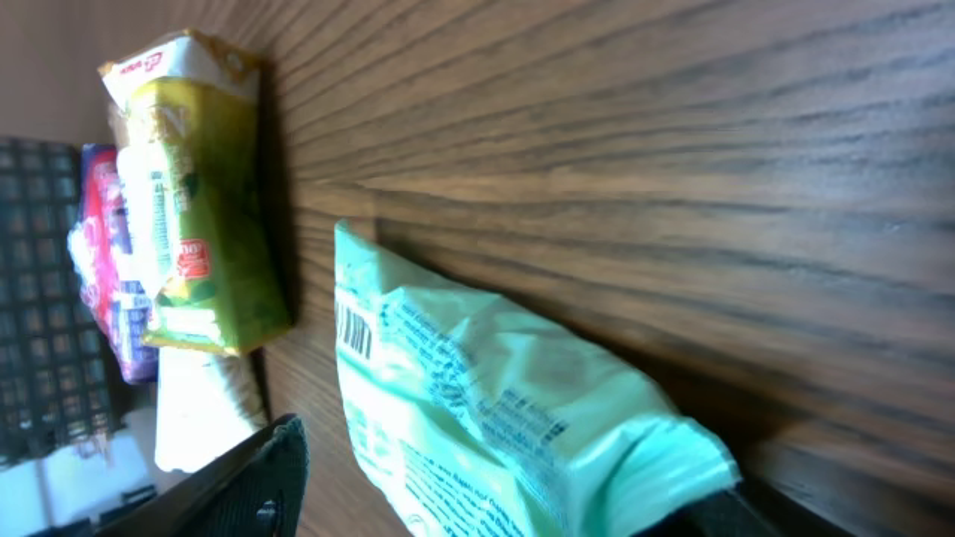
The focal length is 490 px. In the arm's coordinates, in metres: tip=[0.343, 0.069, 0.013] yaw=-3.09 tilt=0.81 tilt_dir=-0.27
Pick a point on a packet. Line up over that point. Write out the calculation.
Packet: pixel (184, 88)
Going straight down, the gripper lands at: (472, 443)
Offset right in the image ≈ -0.153 m
Offset up in the image ≈ 0.082 m
Image right, in the arm's axes = (cos(yaw), sin(yaw)) = (cos(-3.09), sin(-3.09)) = (-0.999, -0.052)
Image up, in the arm's axes = (-sin(yaw), cos(yaw)) = (0.052, -0.999)
Move = offset right × image right + offset up × image up = -0.153 × (-0.999, -0.052) + 0.082 × (0.052, -0.999) = (0.157, -0.074) m
Goal = tip + move = (0.343, 0.069) + (0.157, -0.074) = (0.500, -0.005) m
Distance to move = √(0.157² + (-0.074)²) = 0.174 m
Lined up already (within 0.02 m)? 0.174 ≥ 0.02, so no
